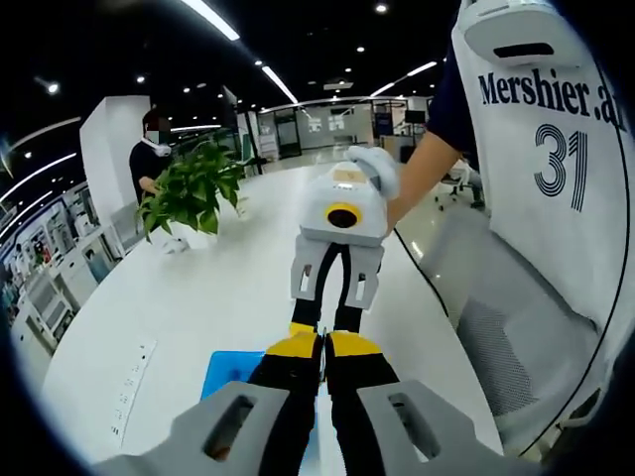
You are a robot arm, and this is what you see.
<question>Which is closer to the camera if you compare the spot at pixel column 255, row 116 and the spot at pixel column 228, row 231?
1) the spot at pixel column 228, row 231
2) the spot at pixel column 255, row 116</question>
<answer>1</answer>
<question>What's the z-distance of the spot at pixel column 374, row 129 from the camera?
1) 5.249m
2) 2.805m</question>
<answer>1</answer>
<question>How far do you reckon the spot at pixel column 404, row 341 is from the spot at pixel column 228, row 231?
1) 1.180m
2) 0.681m</question>
<answer>2</answer>
<question>Determine whether the spot at pixel column 278, row 112 or the spot at pixel column 485, row 237 is closer to the camera.
1) the spot at pixel column 485, row 237
2) the spot at pixel column 278, row 112</question>
<answer>1</answer>
<question>How far off is the spot at pixel column 380, row 340 from whoever took this picture?
1) 0.479m
2) 0.288m</question>
<answer>2</answer>
<question>Find the depth of the spot at pixel column 404, row 341.
1) 0.526m
2) 0.276m
3) 1.003m</question>
<answer>2</answer>
